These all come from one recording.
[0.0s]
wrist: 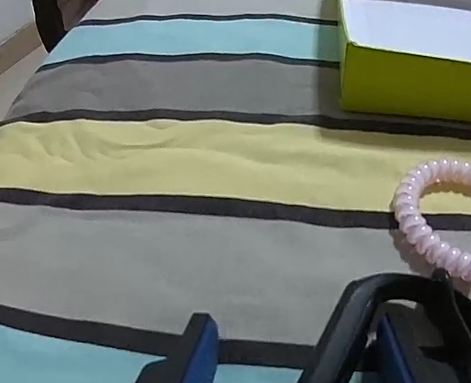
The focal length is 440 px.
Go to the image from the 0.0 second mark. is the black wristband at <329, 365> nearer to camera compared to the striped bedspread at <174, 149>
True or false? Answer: True.
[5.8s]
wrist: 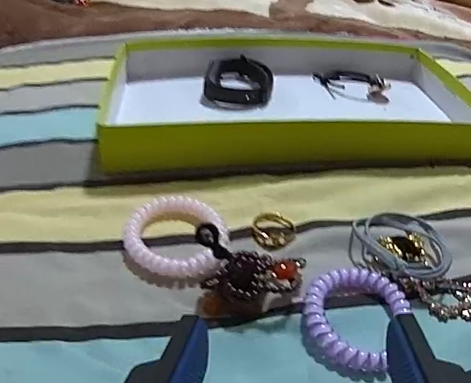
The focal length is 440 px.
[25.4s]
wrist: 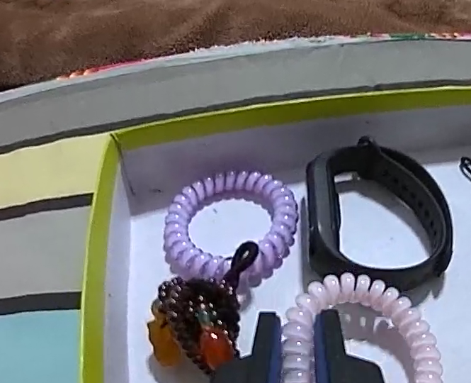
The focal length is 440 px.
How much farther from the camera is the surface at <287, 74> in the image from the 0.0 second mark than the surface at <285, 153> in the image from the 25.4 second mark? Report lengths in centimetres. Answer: 3.1 cm.
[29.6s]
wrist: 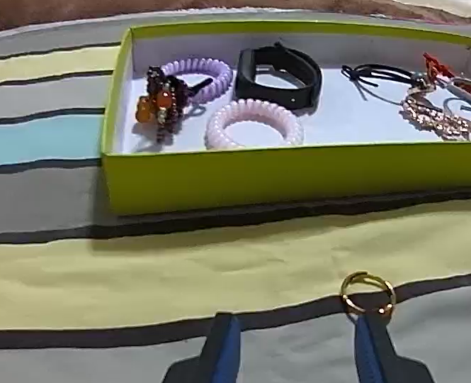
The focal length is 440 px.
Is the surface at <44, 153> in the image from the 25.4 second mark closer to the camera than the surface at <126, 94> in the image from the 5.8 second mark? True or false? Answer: True.
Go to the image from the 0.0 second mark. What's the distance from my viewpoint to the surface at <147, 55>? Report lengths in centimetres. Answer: About 23.2 cm.
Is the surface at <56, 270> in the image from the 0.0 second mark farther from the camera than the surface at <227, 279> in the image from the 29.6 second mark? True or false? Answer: False.
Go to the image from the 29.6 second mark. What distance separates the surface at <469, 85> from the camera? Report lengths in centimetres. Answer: About 28.5 cm.
